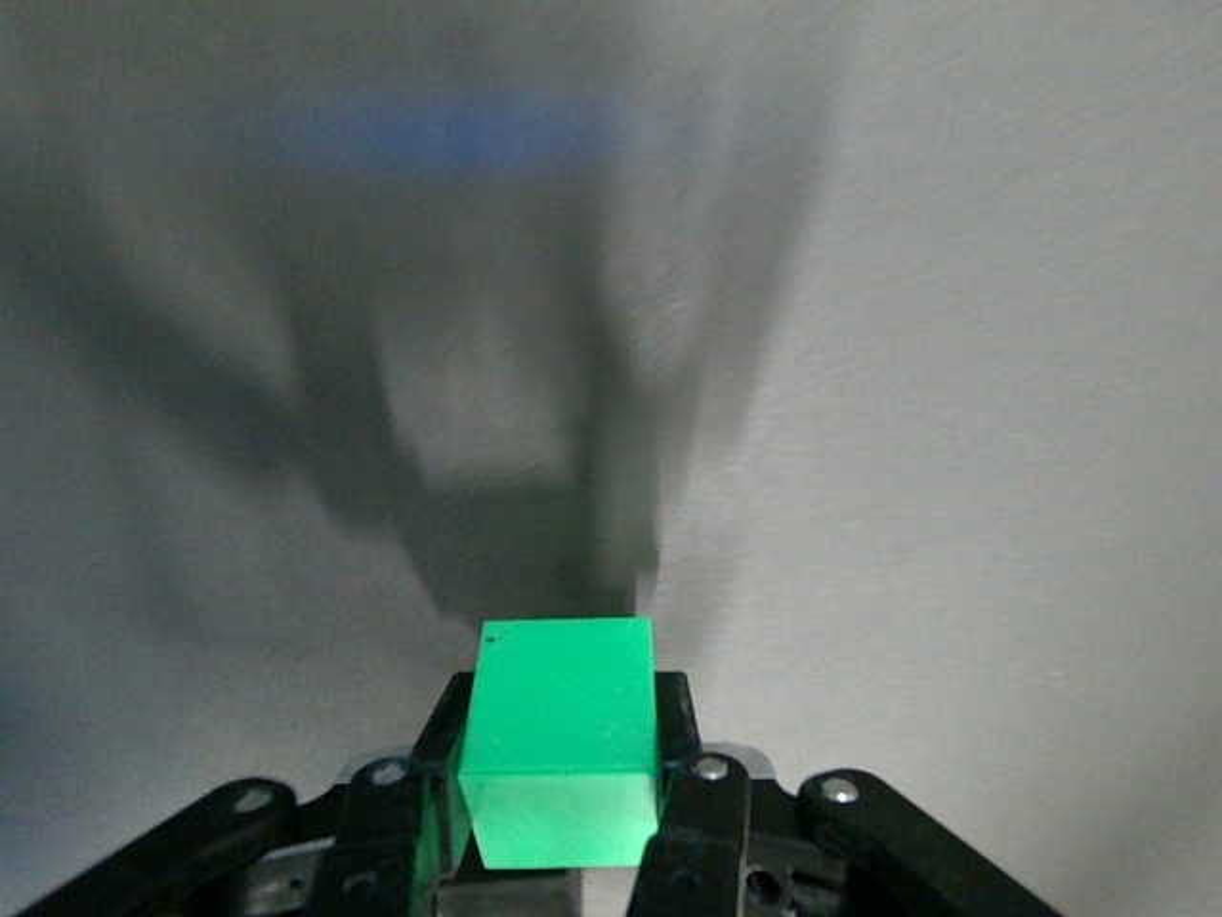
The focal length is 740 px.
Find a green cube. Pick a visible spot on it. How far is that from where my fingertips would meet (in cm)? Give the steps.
Where the fingertips would meet: pixel (570, 746), depth ≈ 16.4 cm
Green cube: pixel (558, 772), depth ≈ 12.4 cm
Ahead = object depth - fingertip depth = 12.4 - 16.4 = -4.0 cm
Right of the fingertips ≈ 0.0 cm
Down from the fingertips ≈ -1.1 cm
Straight-line distance = sqrt(ahead^2 + right^2 + down^2) = sqrt((-4.0)^2 + 0.0^2 + (-1.1)^2) = 4.1 cm
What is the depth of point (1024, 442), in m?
0.151
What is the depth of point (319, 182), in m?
0.116
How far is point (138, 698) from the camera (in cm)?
18.5
